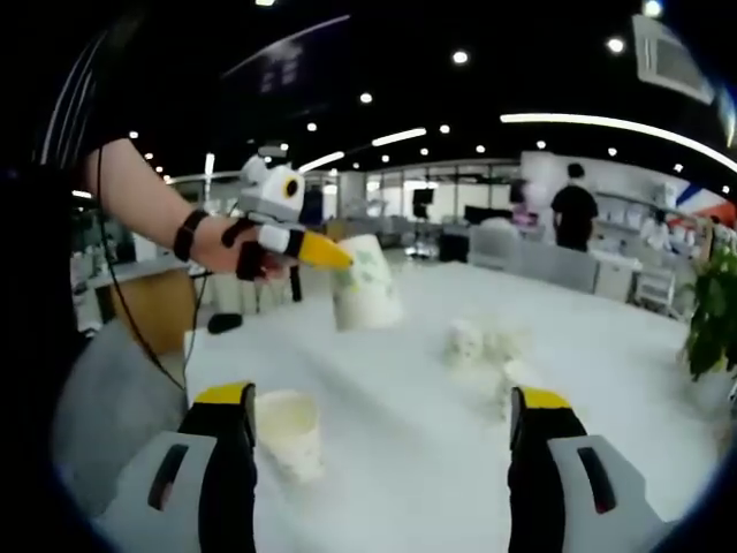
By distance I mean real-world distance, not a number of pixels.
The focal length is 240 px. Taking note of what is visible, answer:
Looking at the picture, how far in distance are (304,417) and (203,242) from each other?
24.1 cm

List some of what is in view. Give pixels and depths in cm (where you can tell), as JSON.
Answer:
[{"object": "paper cup", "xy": [365, 282], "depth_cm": 22.8}, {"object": "lone cup", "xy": [289, 433]}, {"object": "tabletop", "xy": [403, 460], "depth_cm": 22.8}]

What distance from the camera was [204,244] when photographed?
0.821ft

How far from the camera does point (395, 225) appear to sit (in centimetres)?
608.5

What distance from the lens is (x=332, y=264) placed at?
22.5 cm

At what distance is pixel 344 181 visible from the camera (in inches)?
239.28

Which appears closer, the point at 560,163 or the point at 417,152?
the point at 560,163

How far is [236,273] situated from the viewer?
1.001 ft

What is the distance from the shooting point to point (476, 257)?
237.4 cm

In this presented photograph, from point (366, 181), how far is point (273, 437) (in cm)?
653.9

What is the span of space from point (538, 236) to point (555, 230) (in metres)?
0.638

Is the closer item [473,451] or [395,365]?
[473,451]

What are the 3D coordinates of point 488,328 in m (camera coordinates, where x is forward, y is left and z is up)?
(0.391, -0.187, -0.083)

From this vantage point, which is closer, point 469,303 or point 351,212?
point 469,303

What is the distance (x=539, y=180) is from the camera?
3.890 meters

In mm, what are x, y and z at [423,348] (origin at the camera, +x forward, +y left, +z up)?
(472, -84, -135)

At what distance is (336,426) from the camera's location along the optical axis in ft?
0.913

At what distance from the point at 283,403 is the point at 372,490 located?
0.134m
